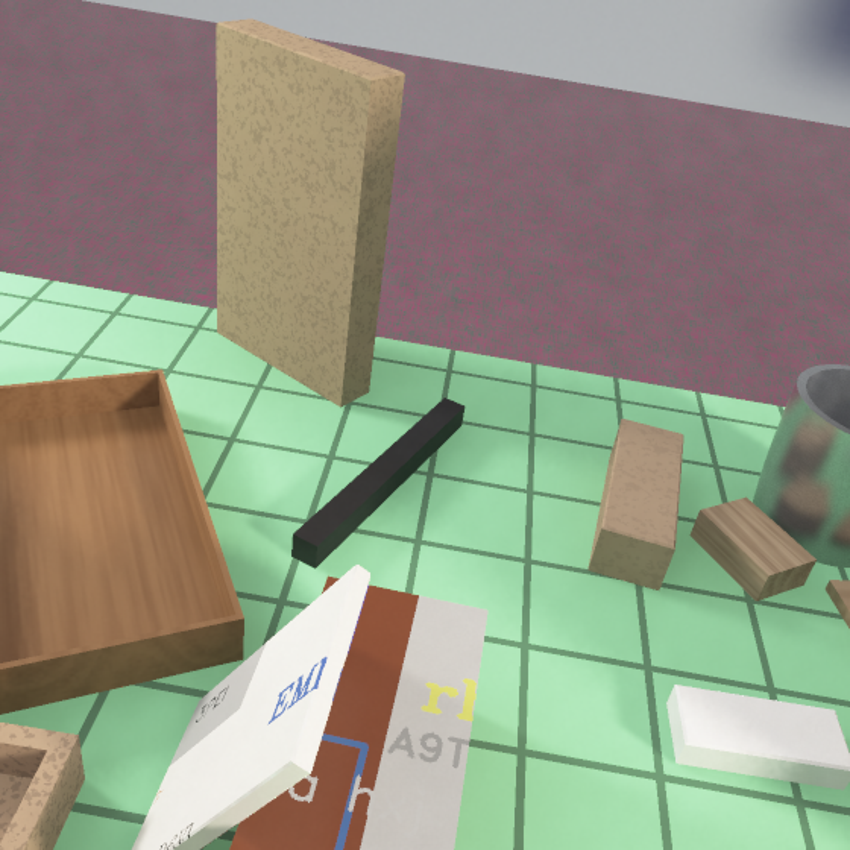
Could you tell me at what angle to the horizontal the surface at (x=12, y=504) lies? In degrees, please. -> 0°.
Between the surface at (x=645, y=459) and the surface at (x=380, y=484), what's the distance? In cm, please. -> 10.6 cm.
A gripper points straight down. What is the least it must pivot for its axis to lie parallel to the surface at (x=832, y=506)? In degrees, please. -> 2°.
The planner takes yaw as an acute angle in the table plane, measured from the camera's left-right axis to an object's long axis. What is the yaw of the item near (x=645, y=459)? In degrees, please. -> 74°.
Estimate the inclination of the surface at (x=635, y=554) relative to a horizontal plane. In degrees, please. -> 90°.
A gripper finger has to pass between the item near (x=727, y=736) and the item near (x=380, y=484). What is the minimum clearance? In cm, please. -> 12.4 cm.
